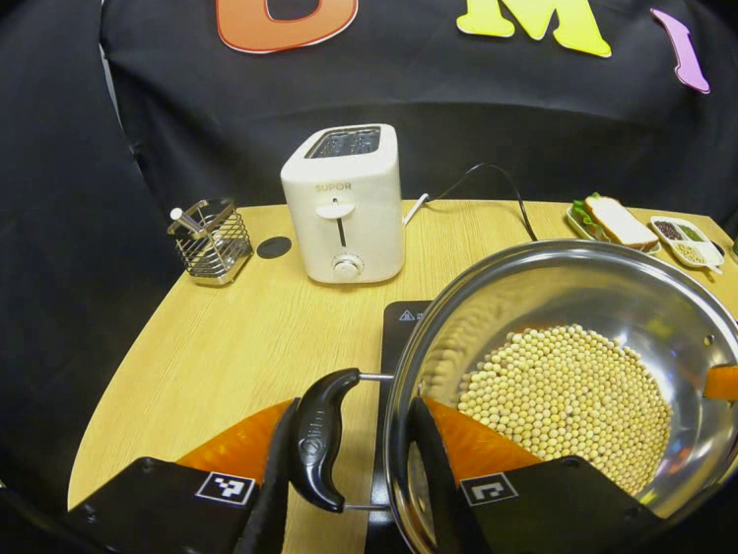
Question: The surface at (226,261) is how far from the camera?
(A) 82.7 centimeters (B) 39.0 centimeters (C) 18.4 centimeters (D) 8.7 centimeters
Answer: B

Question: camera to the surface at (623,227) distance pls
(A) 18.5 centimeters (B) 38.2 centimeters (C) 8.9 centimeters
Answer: B

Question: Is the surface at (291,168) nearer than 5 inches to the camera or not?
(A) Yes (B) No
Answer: B

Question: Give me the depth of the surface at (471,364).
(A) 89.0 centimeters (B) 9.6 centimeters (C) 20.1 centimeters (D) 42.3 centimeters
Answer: C

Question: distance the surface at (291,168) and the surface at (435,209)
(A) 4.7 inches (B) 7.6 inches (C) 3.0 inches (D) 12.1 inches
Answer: D

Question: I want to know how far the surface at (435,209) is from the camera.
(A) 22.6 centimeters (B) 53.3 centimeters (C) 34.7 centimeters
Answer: B

